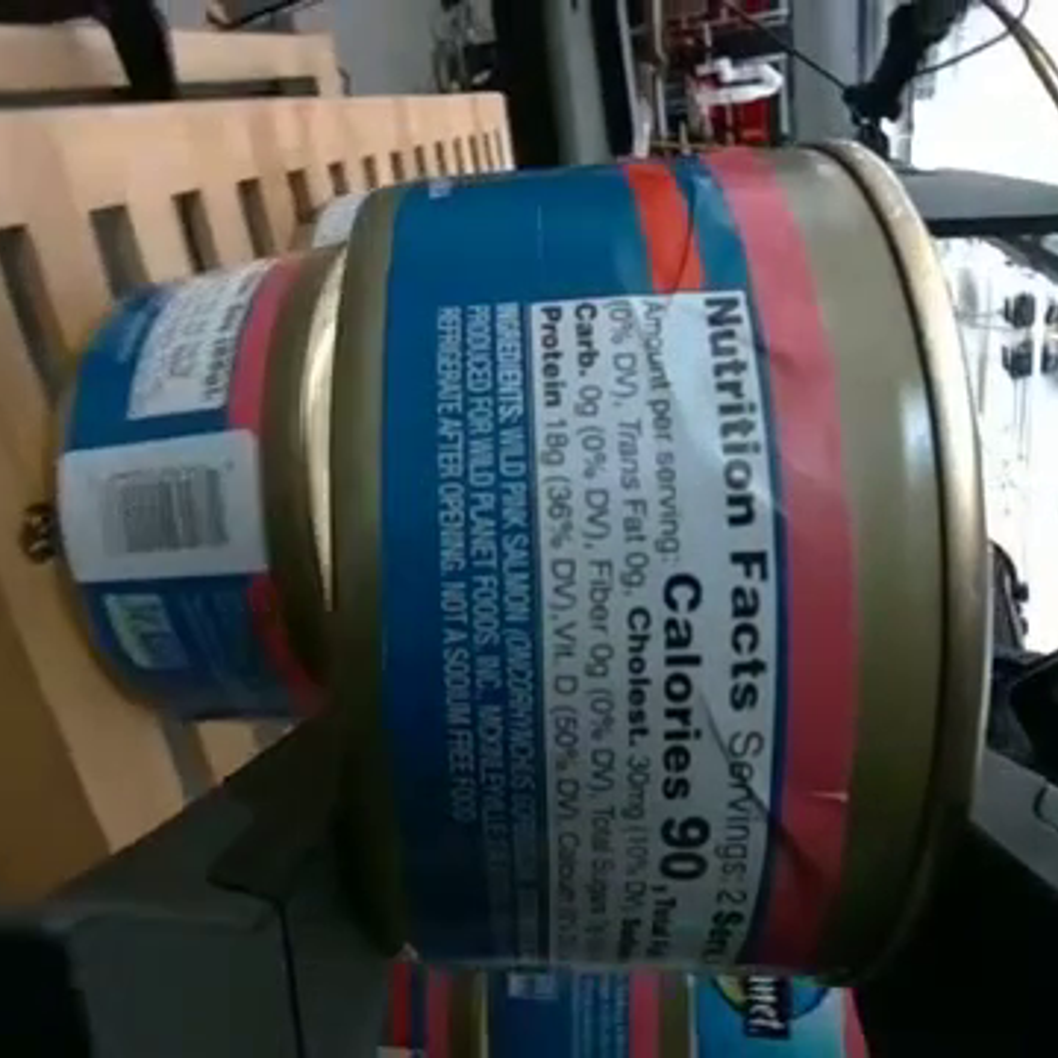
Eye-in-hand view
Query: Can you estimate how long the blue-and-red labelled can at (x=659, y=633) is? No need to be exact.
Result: around 63 mm
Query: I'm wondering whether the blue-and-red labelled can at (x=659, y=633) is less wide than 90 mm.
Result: yes
